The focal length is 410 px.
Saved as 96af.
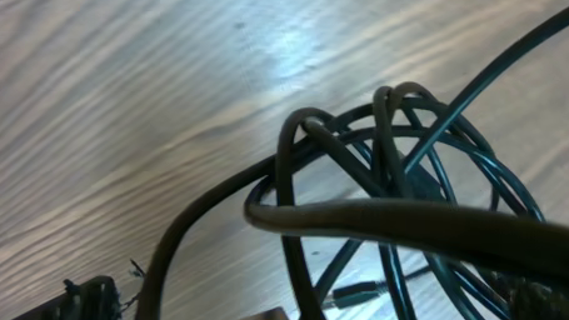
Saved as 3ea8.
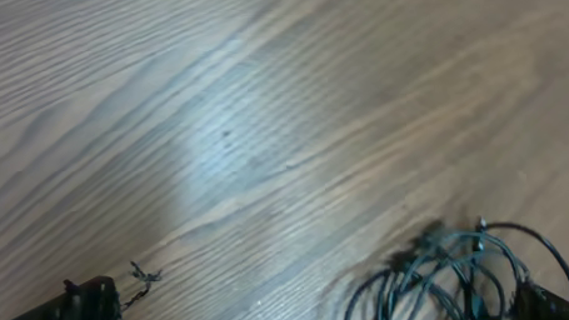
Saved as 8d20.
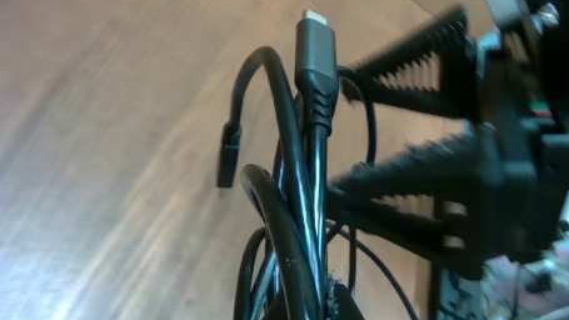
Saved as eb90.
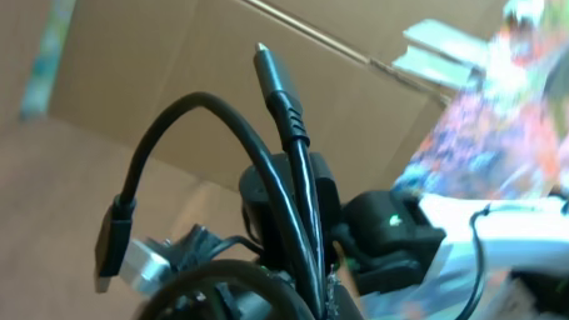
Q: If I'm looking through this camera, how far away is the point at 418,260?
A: 32.8 centimetres
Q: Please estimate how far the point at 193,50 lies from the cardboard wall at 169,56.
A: 5.3 centimetres
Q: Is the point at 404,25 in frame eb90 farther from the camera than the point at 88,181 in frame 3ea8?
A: Yes
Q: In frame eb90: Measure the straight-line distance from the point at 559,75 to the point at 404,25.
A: 40.6 centimetres
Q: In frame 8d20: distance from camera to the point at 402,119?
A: 64.2 centimetres
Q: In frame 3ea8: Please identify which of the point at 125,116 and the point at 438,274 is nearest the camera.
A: The point at 125,116
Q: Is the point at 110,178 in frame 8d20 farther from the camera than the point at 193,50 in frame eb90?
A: No
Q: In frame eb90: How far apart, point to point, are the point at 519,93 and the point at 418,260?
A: 78.4 centimetres
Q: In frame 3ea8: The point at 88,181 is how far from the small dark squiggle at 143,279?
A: 8.0 centimetres
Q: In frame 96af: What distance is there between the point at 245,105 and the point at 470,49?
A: 17.7 centimetres
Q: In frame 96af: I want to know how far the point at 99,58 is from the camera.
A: 27.9 centimetres
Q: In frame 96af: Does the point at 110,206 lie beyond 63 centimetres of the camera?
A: No
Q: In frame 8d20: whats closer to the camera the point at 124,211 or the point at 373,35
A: The point at 124,211
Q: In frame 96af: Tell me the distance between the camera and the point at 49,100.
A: 28.1 centimetres
